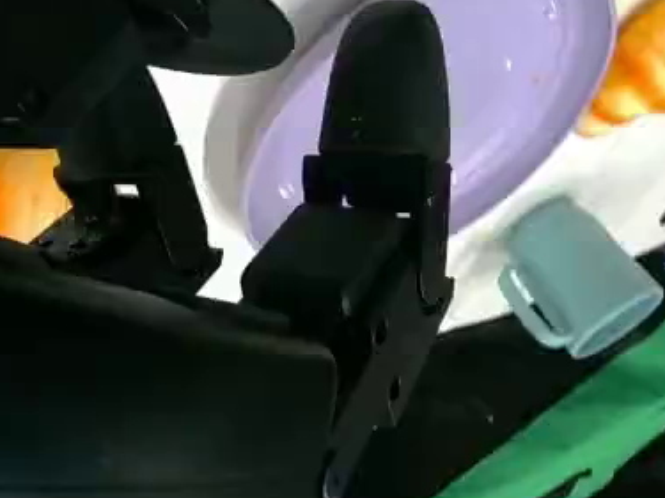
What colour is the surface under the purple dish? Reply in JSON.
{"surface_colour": "white"}
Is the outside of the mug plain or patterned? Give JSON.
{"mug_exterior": "plain"}
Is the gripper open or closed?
It looks open
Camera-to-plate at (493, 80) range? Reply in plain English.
The depth is 339 millimetres.
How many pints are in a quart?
Two pints
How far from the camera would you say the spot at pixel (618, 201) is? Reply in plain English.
577 millimetres or so.
